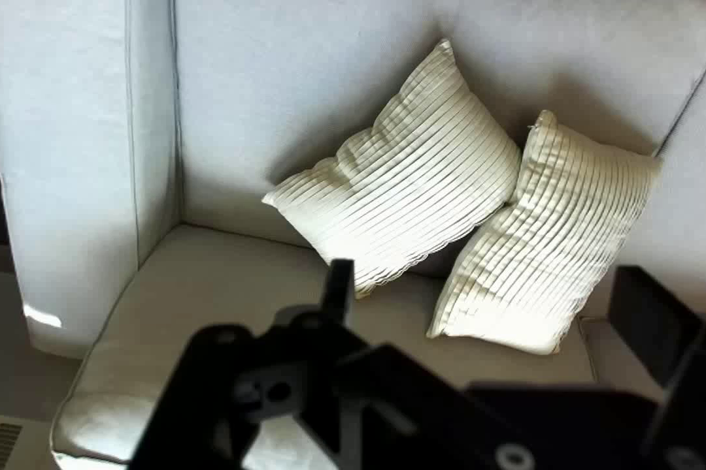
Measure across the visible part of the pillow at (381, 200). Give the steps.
Actual span ≈ 38.9 cm
Edges: (321, 254), (486, 109)
Span in the image = sqrt((486 - 321)^2 + (254 - 109)^2) = 220 px
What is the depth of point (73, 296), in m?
0.965
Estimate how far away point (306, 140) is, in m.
0.866
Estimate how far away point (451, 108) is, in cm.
73.3
